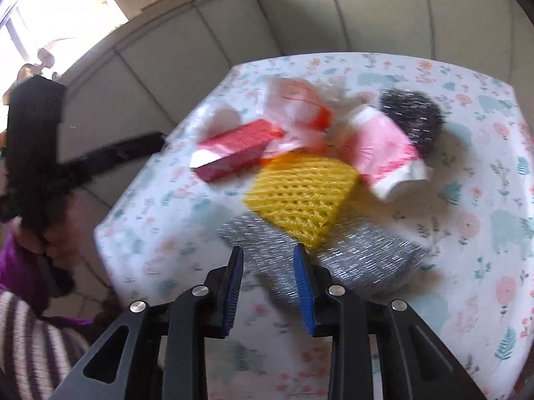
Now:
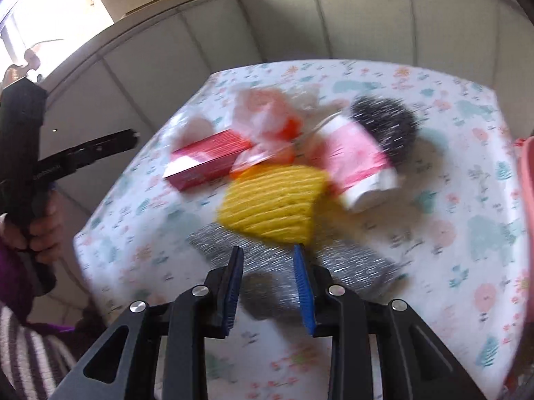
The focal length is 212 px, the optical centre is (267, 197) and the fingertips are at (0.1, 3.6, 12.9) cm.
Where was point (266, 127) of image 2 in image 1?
[297, 117]
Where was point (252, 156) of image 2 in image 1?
[283, 144]
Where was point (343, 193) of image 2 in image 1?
[376, 183]
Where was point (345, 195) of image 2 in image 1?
[377, 185]
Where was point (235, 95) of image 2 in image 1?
[262, 85]
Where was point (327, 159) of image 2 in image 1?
[358, 150]
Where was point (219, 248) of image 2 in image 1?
[247, 240]
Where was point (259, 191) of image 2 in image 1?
[287, 183]
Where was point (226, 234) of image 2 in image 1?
[254, 225]
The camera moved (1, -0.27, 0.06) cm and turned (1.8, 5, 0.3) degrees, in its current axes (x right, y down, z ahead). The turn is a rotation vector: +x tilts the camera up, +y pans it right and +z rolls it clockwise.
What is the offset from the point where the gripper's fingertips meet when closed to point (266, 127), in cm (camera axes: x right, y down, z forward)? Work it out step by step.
Same point in image 1: (297, 117)
Lens distortion: too large to triangulate
Estimated depth ~ 14.9 cm
Right of the camera ~ -0.1 cm
Down from the camera ~ -5.1 cm
Offset = (right, down, depth) - fingertips = (-0.1, -5.1, 14.9) - (0.1, 3.6, 12.9) = (-0.2, -8.7, 2.0) cm
Would closing now pinch that exact spot? no
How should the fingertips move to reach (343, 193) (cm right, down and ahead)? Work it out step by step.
Same point in image 1: (376, 183)
Lens distortion: too large to triangulate
Estimated depth ~ 12.5 cm
Right of the camera ~ 4.7 cm
Down from the camera ~ -0.2 cm
Offset = (right, down, depth) - fingertips = (4.7, -0.2, 12.5) - (0.1, 3.6, 12.9) = (4.6, -3.8, -0.4) cm
Would closing now pinch that exact spot? no
